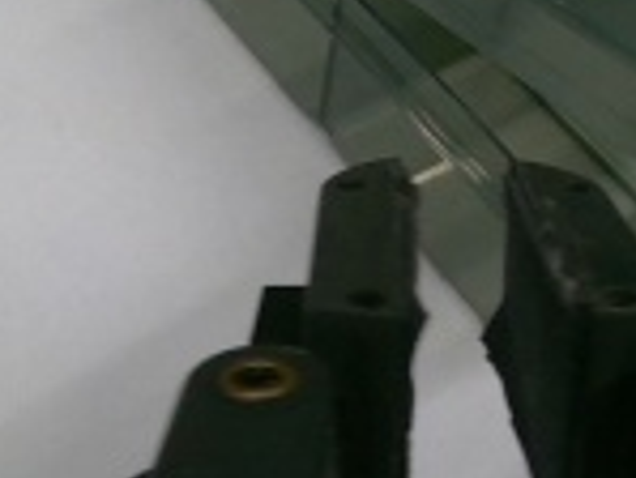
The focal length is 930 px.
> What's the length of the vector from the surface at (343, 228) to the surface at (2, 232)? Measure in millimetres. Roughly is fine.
92
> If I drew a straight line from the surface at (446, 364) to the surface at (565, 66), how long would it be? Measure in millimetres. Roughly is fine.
73
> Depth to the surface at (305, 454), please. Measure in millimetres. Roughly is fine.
67
